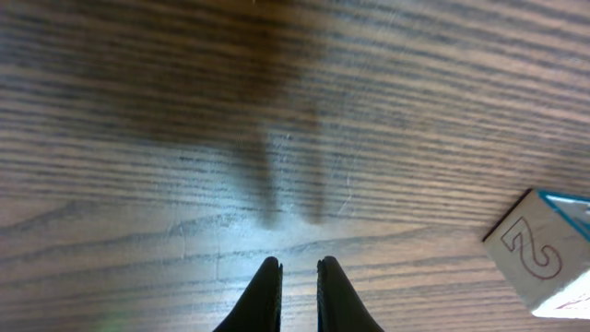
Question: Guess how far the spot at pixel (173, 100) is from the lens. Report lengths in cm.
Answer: 7.4 cm

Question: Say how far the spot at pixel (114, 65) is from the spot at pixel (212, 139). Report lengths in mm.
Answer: 28 mm

